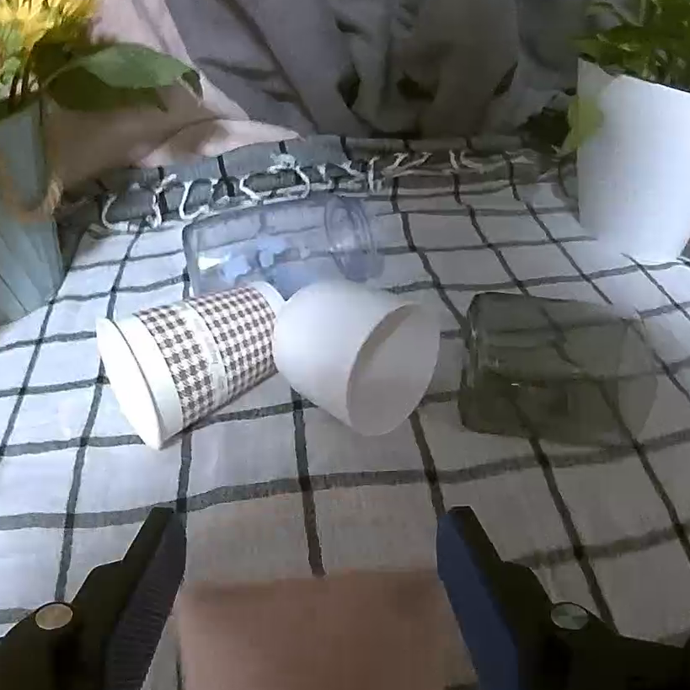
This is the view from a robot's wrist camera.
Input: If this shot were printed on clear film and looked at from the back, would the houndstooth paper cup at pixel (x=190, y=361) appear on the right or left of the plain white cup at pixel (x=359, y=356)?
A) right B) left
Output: A
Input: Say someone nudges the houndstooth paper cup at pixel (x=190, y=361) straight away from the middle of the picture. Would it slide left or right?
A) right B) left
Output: B
